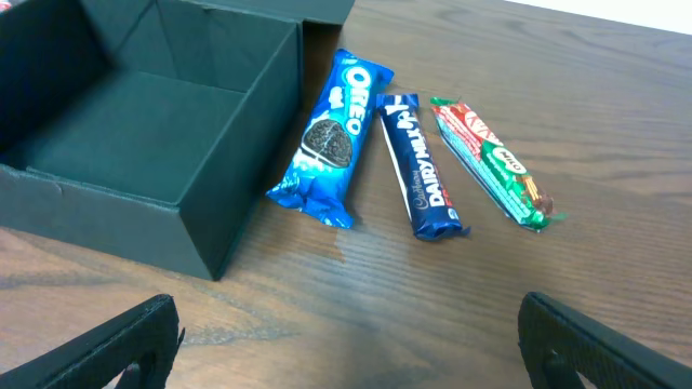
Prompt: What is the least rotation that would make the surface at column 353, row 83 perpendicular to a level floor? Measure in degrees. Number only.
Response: 84

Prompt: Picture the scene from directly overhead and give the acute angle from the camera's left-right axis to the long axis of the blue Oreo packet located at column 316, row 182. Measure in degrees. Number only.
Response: 76

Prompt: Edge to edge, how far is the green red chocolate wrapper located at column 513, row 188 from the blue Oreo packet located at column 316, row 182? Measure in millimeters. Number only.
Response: 39

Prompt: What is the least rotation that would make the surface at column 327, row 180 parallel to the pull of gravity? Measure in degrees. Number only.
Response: 65

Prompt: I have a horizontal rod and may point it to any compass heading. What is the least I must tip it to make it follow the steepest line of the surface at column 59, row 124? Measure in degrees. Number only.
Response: 2

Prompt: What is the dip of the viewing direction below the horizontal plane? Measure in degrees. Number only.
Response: 52

